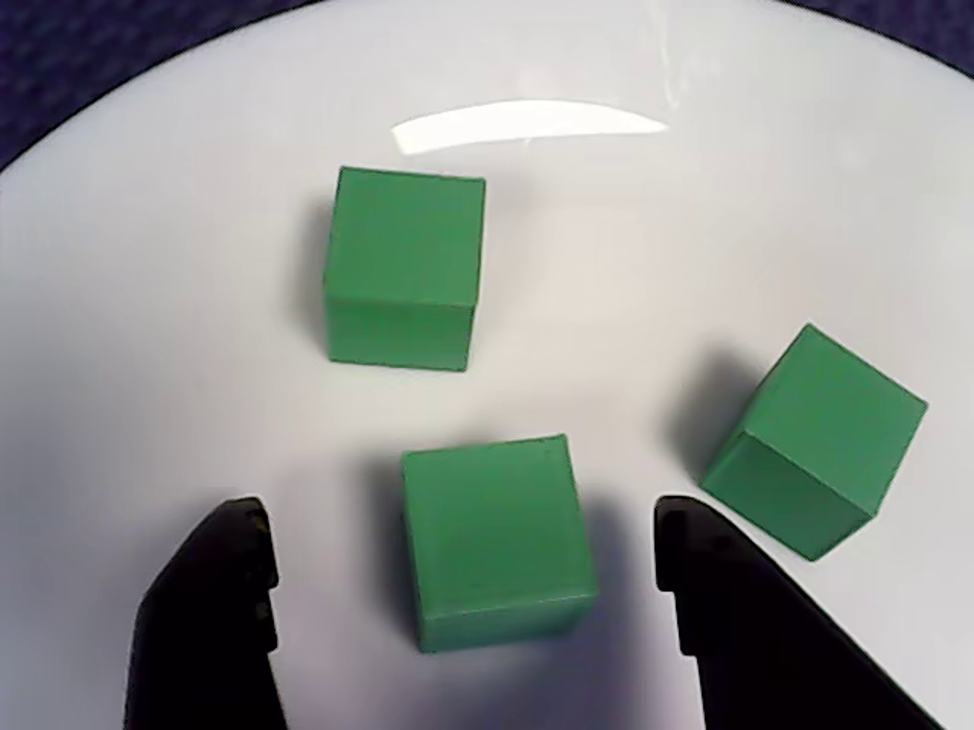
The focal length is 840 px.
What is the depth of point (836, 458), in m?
0.109
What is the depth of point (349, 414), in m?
0.123
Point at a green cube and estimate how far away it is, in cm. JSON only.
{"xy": [502, 555], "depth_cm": 10.2}
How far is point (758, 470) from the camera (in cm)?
11.4
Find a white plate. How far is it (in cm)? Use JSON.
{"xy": [769, 175], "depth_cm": 15.8}
